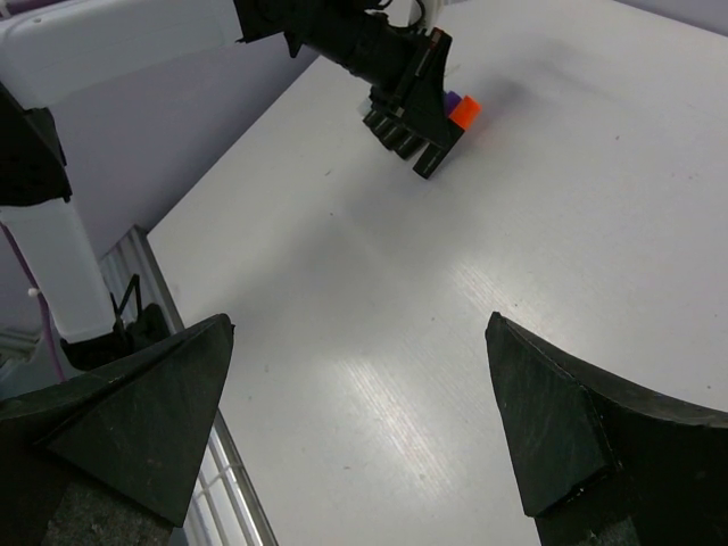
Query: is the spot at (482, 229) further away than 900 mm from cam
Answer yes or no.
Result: no
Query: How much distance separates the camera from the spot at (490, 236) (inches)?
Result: Its depth is about 19.2 in.
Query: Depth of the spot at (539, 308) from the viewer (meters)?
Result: The camera is 0.435 m from the spot at (539, 308).
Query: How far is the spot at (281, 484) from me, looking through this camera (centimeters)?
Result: Estimated at 49.2 cm.
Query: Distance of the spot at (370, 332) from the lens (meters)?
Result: About 0.511 m.
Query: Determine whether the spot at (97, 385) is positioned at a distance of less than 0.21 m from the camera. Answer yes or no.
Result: yes
